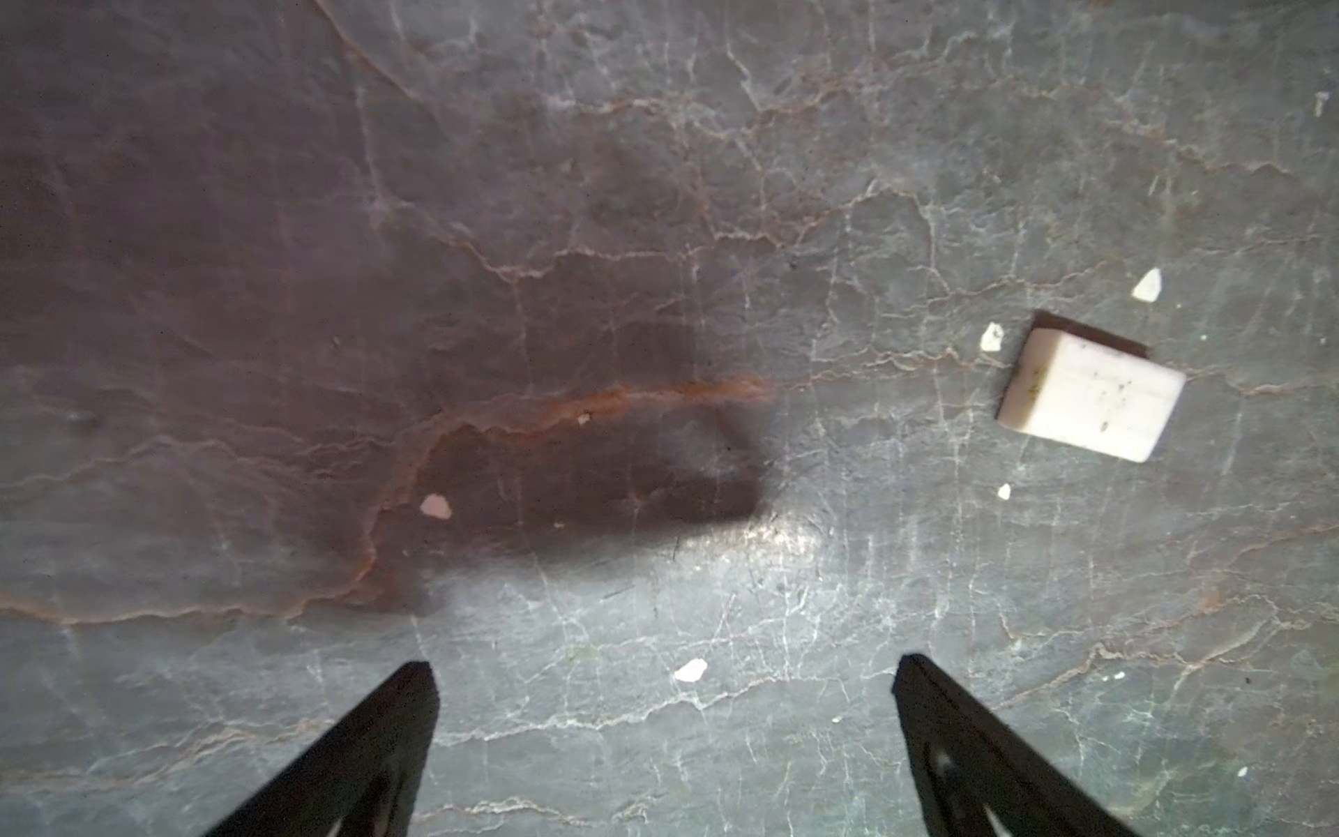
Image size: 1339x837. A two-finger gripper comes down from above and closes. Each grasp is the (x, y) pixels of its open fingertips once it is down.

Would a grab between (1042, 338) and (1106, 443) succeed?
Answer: No

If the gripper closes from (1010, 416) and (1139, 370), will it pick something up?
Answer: No

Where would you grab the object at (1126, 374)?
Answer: [[1041, 480], [1117, 305]]

